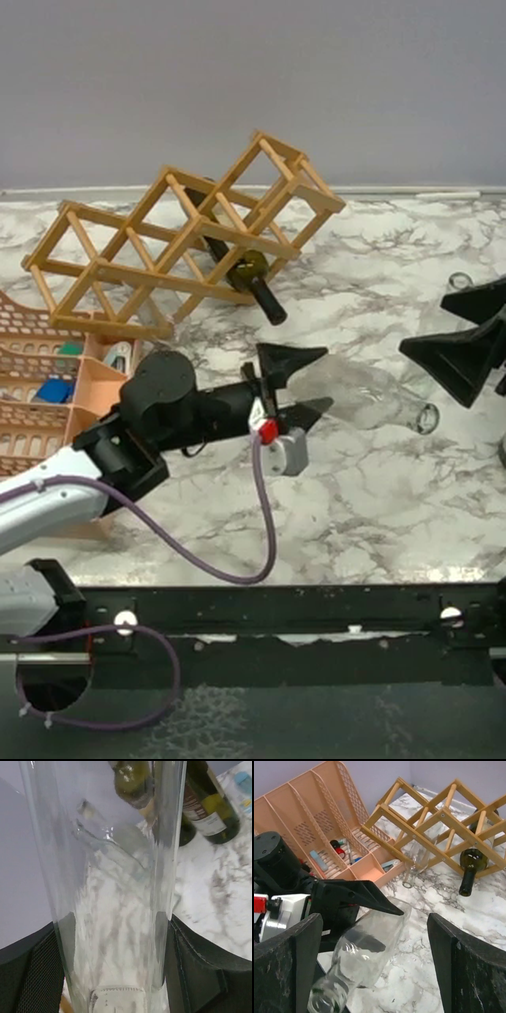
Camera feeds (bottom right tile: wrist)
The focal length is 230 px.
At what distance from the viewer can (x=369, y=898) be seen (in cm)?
32.9

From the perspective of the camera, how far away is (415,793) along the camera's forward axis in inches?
24.40

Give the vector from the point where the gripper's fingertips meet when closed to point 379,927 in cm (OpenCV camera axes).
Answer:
(0.2, 3.2, 14.1)

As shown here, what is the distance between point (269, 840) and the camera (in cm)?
30.7

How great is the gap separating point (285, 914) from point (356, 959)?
10.0 cm

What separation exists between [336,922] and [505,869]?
1.453ft

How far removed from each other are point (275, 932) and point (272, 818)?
0.568 metres

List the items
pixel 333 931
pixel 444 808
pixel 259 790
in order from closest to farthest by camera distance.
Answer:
pixel 333 931 < pixel 444 808 < pixel 259 790

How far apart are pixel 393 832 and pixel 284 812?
14.92 inches

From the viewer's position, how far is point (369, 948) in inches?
9.67

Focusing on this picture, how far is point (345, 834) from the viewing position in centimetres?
85.5

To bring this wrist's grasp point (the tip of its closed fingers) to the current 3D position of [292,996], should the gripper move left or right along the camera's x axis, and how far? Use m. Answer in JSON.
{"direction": "left", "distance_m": 0.036}

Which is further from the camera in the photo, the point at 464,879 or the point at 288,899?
the point at 464,879

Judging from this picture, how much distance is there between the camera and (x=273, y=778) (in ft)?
2.253

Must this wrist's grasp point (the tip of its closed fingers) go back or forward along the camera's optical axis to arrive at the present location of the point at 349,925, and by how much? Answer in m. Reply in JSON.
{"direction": "forward", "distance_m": 0.206}

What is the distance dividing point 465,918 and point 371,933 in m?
0.394

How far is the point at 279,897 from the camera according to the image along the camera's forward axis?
0.273 meters

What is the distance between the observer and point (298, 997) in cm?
10.7

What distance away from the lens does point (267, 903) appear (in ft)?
0.844

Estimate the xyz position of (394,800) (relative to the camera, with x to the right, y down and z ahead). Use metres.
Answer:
(0.064, -0.380, 1.003)

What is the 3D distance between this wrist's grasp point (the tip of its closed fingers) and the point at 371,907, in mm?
167

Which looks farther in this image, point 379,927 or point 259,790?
point 259,790

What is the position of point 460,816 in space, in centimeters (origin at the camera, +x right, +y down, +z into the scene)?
(29.2, -25.6, 81.8)

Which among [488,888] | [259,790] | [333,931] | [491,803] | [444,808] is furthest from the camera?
[259,790]

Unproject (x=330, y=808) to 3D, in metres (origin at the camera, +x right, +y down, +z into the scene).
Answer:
(-0.168, -0.269, 0.784)

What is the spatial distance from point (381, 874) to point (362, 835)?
243 millimetres

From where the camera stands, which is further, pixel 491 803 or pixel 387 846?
pixel 387 846
